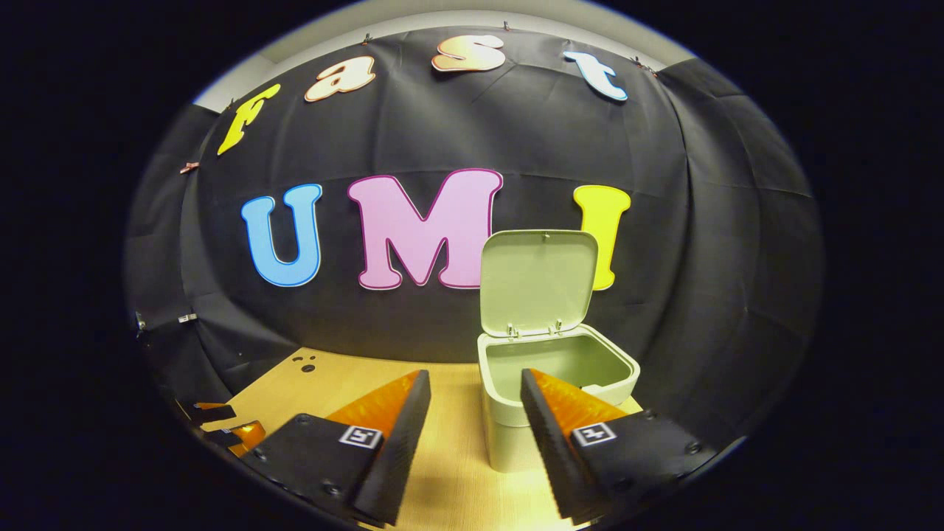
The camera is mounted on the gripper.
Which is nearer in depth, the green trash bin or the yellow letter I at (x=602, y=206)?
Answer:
the green trash bin
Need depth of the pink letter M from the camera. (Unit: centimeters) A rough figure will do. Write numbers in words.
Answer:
fifty-one centimetres
